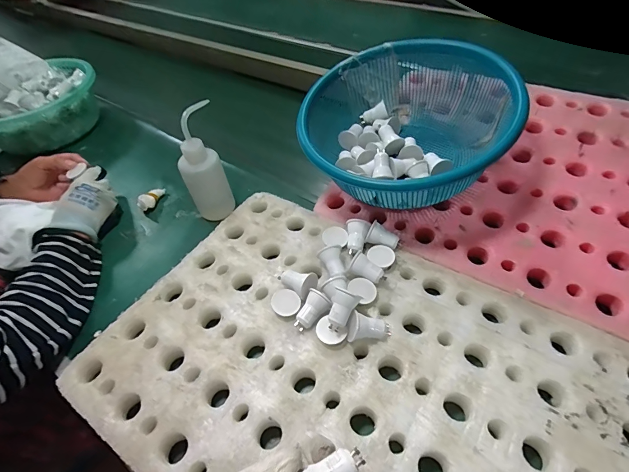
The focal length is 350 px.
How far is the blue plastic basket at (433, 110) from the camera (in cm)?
50.5
